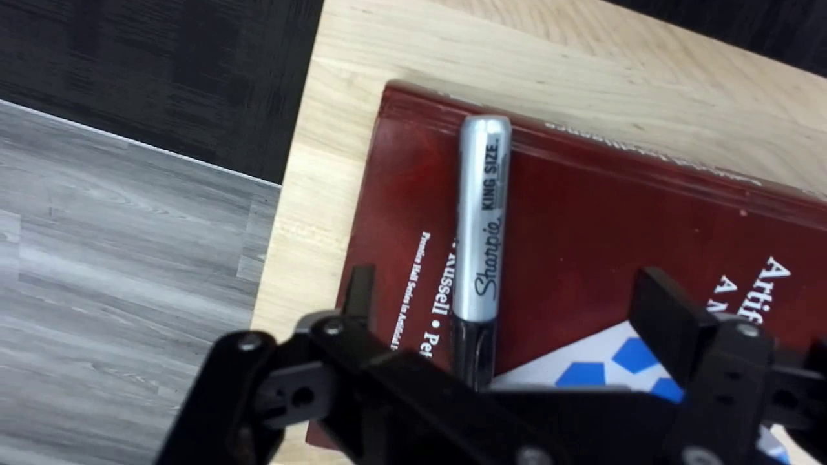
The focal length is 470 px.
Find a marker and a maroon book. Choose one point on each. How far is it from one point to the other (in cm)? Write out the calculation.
Marker: pixel (486, 128), depth ≈ 19.1 cm
Maroon book: pixel (621, 207), depth ≈ 21.5 cm
Offset in the image plane ≈ 7.2 cm
Depth offset = 21.5 − 19.1 = 2.4 cm
Straight-line distance = √(offset in the image plane² + depth offset²) = √(7.2² + 2.4²) = 7.6 cm
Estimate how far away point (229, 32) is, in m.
1.043
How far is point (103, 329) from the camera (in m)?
1.287
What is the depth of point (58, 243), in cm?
121.4
